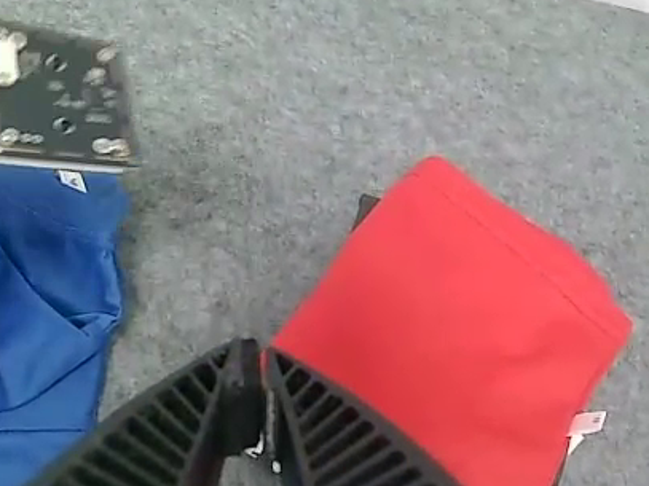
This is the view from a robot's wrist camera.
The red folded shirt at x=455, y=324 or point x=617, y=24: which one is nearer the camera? the red folded shirt at x=455, y=324
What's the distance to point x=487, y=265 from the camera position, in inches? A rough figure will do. 15 inches
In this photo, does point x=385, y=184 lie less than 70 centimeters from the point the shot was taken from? yes
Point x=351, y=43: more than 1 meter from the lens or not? no
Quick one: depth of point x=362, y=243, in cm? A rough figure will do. 36 centimeters
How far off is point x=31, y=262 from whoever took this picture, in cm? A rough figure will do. 34 centimeters
